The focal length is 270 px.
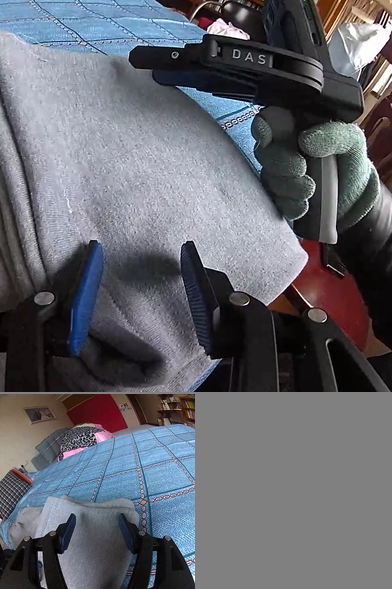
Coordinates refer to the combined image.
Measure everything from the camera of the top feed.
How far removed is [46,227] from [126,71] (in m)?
0.153

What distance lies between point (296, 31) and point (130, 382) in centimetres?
22.3

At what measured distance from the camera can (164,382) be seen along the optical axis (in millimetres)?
98

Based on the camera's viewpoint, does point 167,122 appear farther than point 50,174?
Yes

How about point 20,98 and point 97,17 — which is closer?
point 20,98

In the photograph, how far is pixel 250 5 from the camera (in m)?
1.695

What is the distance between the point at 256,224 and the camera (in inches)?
7.17

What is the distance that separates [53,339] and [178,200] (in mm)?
109

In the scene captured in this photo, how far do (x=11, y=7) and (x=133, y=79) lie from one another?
436mm

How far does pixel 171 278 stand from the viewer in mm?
128

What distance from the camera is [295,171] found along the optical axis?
0.180 metres

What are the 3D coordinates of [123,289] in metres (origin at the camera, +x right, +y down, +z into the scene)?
(-0.032, 0.043, 0.112)

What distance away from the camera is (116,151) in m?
0.155

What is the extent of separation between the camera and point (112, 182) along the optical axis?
0.141 m

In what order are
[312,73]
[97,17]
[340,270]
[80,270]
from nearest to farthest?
1. [80,270]
2. [312,73]
3. [97,17]
4. [340,270]

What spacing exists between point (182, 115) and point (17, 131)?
0.133 m

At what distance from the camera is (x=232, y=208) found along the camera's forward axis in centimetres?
17.8

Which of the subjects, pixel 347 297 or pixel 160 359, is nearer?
pixel 160 359

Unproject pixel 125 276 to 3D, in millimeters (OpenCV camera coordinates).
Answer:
(-31, 38, 117)

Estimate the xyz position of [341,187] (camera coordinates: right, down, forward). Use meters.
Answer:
(0.116, -0.005, 0.188)

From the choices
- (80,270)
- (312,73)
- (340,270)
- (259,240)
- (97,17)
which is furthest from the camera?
(340,270)

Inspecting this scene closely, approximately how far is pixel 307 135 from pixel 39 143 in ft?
0.530

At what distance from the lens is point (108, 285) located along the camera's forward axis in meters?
0.110
